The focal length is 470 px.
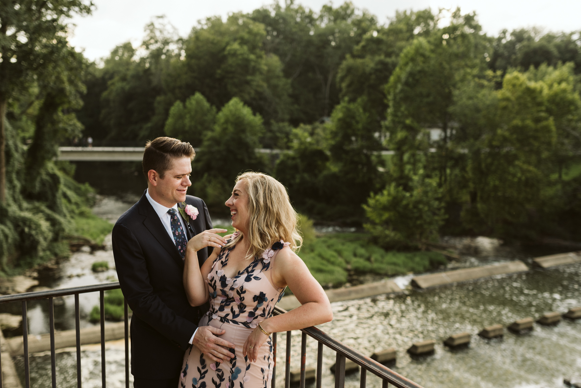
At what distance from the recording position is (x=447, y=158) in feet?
82.9

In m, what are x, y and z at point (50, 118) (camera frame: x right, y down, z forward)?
(-9.27, -2.94, 17.91)

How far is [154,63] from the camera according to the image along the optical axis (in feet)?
159

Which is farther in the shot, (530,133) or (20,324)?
(530,133)

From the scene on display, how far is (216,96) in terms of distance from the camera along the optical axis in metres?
42.4

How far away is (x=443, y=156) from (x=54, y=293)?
81.4 ft

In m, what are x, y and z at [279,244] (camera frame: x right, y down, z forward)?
(-0.05, 0.23, 2.12)

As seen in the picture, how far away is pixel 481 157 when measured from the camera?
24.3 metres

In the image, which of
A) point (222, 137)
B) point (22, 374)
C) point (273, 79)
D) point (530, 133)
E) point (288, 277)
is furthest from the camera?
point (273, 79)

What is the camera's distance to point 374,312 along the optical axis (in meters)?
14.9

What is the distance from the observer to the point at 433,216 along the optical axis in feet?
72.3

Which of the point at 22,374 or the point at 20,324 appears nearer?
the point at 22,374

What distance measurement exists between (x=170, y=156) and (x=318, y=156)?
28695 millimetres

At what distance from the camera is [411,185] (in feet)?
73.5

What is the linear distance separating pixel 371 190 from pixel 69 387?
70.7 ft

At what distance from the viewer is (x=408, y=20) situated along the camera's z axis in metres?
38.9

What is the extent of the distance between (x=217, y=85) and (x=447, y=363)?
3526cm

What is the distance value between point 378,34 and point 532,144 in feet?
60.1

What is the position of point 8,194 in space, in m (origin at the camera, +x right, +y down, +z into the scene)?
(-10.09, 0.01, 16.49)

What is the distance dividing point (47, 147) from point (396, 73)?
18629mm

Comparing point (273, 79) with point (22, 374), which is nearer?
point (22, 374)

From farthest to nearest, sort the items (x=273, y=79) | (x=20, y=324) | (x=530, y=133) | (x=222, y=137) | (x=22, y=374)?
1. (x=273, y=79)
2. (x=222, y=137)
3. (x=530, y=133)
4. (x=20, y=324)
5. (x=22, y=374)

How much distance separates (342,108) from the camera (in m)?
28.3
